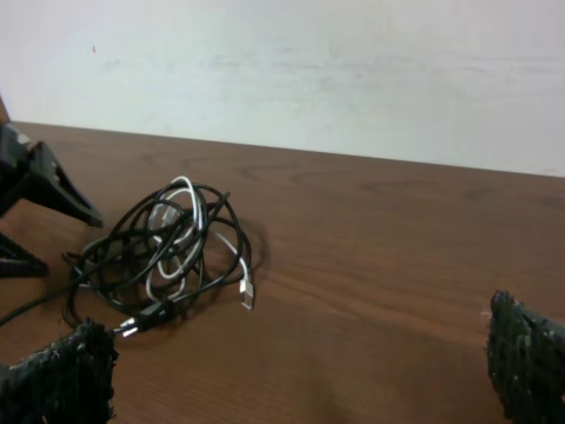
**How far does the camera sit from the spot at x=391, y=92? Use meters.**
0.554m

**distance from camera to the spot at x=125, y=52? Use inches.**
28.0in

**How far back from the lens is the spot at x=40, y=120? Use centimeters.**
90.4cm

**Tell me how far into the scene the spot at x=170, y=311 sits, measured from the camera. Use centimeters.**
33.3cm

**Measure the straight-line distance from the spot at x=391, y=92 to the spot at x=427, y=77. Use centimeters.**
5.3cm

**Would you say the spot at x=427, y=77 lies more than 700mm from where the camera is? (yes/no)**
No

